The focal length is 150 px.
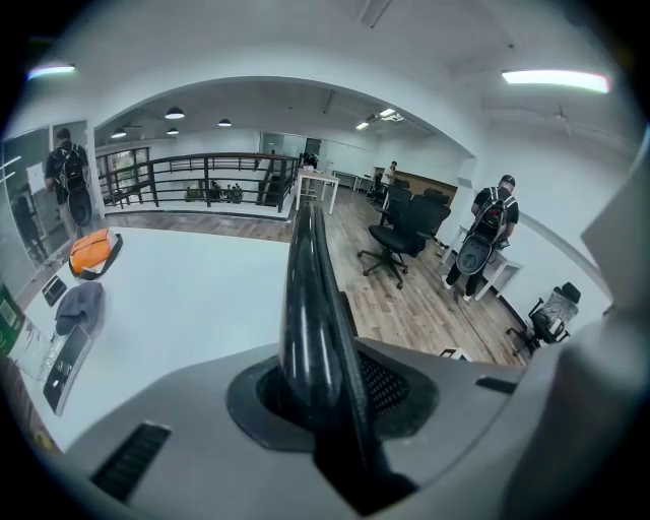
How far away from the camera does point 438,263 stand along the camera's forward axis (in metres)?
2.38

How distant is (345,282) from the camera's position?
5.064ft

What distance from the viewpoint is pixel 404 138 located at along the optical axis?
4.36 m

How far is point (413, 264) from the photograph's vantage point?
2.15 m

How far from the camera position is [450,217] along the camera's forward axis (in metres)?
2.94

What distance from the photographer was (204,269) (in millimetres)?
319

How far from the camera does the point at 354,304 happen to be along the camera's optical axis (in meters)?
1.33

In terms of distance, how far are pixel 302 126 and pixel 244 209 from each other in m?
4.42

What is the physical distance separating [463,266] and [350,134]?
592.3 cm

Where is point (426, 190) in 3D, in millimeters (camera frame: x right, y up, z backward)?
(1242, 894, -1638)

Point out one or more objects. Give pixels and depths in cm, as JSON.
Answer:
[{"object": "backrest", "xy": [418, 219], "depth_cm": 164.9}]

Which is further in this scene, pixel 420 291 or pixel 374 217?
pixel 374 217

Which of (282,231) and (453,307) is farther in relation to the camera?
(282,231)

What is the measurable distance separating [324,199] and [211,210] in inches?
114.72

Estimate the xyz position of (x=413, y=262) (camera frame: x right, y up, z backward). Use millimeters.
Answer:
(1339, -20, -2194)

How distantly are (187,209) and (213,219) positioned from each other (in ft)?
2.47

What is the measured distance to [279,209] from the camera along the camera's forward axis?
8.303ft

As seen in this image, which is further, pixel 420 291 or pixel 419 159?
pixel 419 159
